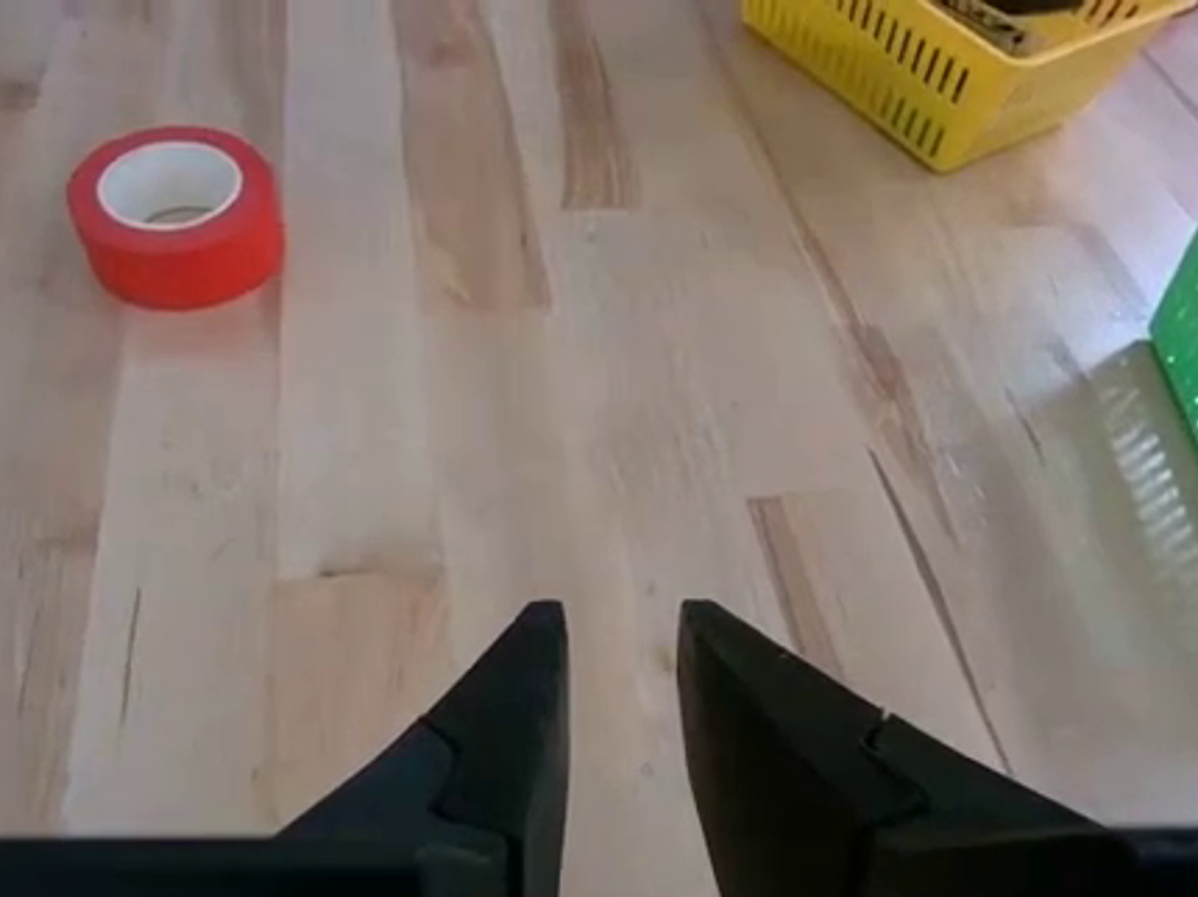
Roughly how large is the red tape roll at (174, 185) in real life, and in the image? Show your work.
Real span ≈ 5.8 cm
Edges: (83, 241), (275, 193)
Span in the image = √((275 − 83)² + (241 − 193)²) = 198 px
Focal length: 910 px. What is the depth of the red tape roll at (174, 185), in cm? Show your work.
Depth = focal length × real span / span in the image = 910 × 5.8 / 198 = 26.7 cm
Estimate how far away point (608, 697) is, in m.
0.226
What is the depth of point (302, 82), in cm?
35.5
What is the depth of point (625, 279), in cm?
30.8
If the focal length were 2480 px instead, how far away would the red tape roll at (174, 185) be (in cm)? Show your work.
Depth = focal length × real span / span in the image = 2480 × 5.8 / 198 = 72.6 cm
